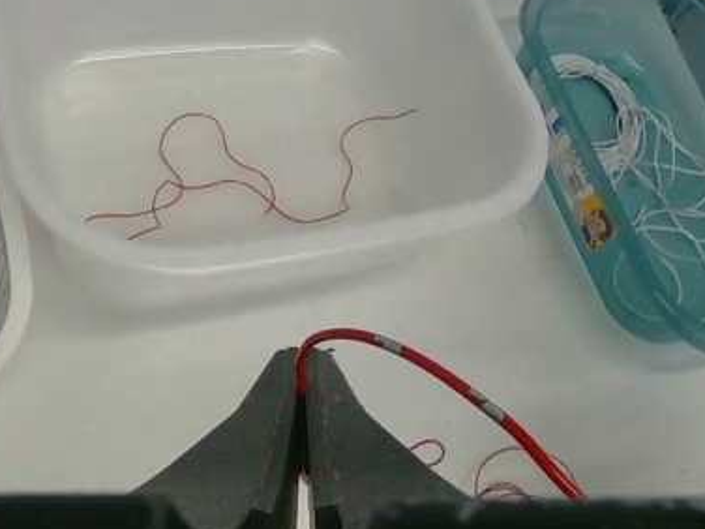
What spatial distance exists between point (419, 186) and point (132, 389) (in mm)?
283

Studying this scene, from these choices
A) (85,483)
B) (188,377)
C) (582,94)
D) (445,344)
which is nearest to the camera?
(85,483)

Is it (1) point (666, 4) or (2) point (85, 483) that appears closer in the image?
(2) point (85, 483)

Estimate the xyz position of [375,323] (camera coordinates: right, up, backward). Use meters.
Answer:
(0.017, -0.046, -0.571)

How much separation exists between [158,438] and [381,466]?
1.391ft

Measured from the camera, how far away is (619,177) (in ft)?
2.37

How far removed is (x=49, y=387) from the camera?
46.8cm

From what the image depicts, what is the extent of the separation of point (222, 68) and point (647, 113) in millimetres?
437

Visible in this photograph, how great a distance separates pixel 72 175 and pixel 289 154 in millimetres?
172

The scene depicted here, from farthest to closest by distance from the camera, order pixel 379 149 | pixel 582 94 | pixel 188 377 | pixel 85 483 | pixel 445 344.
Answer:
pixel 582 94, pixel 379 149, pixel 445 344, pixel 188 377, pixel 85 483

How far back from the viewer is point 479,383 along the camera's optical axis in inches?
22.88

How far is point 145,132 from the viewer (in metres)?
0.56

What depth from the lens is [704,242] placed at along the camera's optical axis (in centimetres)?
72.3

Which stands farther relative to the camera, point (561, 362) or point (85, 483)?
point (561, 362)

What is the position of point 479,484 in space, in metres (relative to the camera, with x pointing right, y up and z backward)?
(0.093, -0.163, -0.546)

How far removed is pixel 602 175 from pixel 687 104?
0.25 meters

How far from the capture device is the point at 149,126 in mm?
567

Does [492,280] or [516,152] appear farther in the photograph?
[492,280]

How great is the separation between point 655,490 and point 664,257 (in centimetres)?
21.8

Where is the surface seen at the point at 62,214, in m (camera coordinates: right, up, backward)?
(-0.148, 0.025, -0.368)

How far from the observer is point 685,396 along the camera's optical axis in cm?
64.8

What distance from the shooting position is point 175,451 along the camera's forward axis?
0.48 m

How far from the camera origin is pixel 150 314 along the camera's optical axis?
1.677 ft
